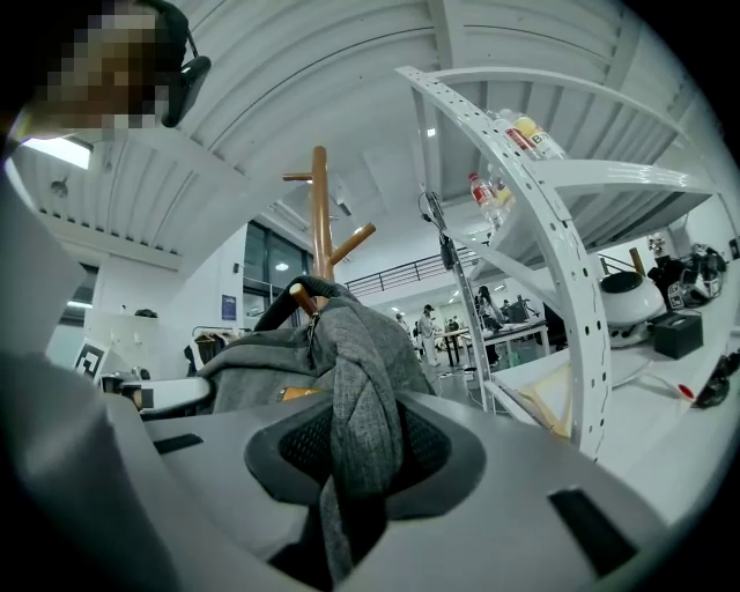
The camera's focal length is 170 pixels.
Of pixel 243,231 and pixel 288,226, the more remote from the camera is pixel 288,226.
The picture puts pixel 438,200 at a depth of 0.76 metres.
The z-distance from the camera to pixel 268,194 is 1.26 metres.
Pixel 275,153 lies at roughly 1.01 metres from the camera.
